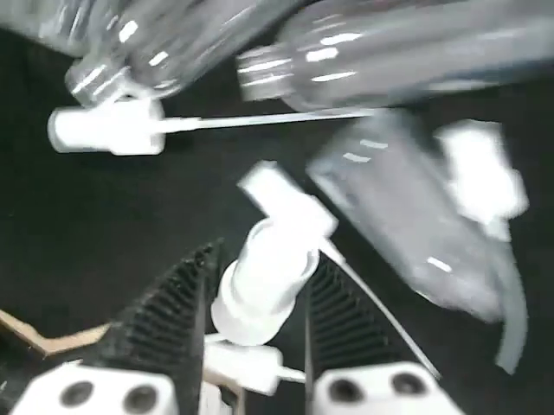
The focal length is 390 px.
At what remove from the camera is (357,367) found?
83mm

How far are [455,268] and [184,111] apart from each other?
14.6 centimetres

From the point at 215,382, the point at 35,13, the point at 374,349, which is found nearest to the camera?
the point at 374,349

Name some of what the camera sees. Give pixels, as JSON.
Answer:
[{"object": "thin dip tube", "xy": [262, 293]}]

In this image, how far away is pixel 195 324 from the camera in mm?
99

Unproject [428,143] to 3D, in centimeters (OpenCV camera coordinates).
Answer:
(7.3, -2.8, 18.4)

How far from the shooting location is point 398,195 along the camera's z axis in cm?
17.9

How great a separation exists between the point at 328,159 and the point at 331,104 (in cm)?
2.7

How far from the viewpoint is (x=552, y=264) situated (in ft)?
0.69

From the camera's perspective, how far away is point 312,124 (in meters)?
0.18

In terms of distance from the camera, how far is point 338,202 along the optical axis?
0.18 metres

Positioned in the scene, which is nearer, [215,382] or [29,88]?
[29,88]

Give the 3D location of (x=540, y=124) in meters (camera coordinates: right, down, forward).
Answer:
(0.127, -0.038, 0.187)

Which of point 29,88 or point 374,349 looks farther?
point 29,88

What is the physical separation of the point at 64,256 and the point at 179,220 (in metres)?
0.06

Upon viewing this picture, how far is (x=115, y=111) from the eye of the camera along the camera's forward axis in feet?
0.54

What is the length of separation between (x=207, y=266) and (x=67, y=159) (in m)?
0.10

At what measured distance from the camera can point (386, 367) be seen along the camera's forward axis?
0.262 ft
